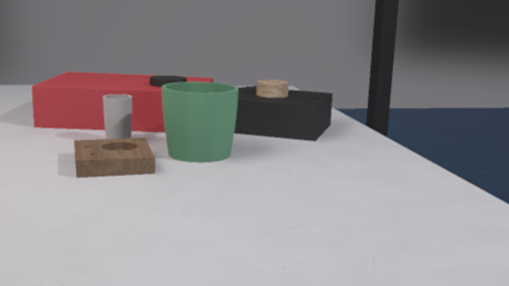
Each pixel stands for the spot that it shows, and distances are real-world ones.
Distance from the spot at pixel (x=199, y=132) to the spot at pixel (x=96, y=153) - 10 cm
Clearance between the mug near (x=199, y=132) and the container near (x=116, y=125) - 5 cm
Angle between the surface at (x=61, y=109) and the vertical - 0 deg
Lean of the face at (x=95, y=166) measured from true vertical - 0 deg
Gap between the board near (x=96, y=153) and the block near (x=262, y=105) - 14 cm
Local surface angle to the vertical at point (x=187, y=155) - 8 deg
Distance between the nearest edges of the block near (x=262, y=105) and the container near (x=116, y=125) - 12 cm
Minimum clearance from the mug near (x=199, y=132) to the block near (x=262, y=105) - 4 cm
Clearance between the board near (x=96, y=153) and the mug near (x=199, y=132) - 2 cm
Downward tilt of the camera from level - 14 deg
